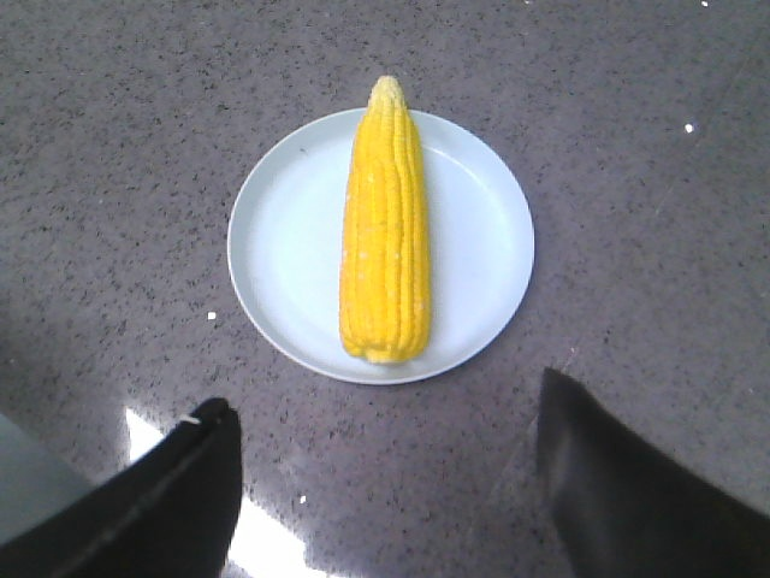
- the corn grasp width (inches): 1.8
- front-most of the plate, the corn: corn
- the plate located at column 284, row 234 → the corn located at column 386, row 259 length (inches): 3.4
